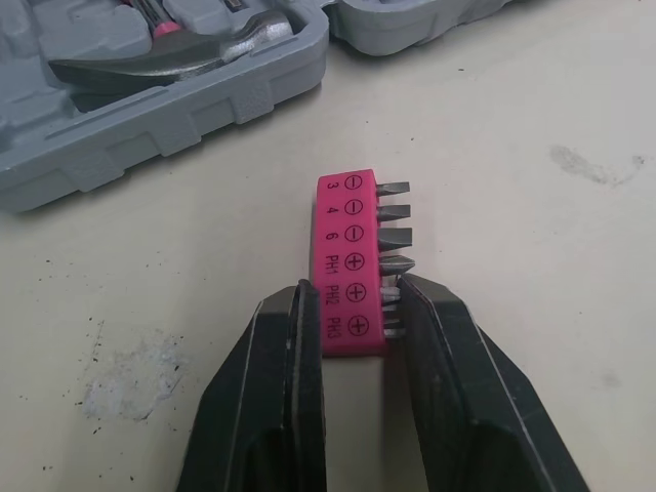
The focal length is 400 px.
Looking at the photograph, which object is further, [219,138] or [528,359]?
[219,138]

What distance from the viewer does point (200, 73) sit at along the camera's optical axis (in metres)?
0.122

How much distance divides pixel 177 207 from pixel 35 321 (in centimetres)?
4.8

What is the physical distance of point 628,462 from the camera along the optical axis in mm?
82

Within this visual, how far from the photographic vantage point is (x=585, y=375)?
91 millimetres

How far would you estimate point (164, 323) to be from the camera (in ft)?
0.339

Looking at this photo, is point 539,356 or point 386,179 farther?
point 386,179

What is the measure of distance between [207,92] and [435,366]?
0.312ft

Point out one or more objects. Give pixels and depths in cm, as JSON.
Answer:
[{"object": "pink bit holder", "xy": [349, 256], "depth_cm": 9.6}]

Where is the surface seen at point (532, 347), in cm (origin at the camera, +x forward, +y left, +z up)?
(9.5, -4.8, -2.4)

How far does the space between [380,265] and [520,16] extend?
0.131 meters

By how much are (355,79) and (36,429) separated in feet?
0.457

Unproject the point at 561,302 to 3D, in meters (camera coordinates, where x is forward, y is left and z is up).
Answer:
(0.100, -0.058, -0.014)

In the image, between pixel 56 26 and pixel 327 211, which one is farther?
pixel 56 26

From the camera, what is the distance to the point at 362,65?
0.148 meters

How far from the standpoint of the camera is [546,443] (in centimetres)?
5.4

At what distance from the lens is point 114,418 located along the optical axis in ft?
0.302

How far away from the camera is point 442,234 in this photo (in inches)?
4.39
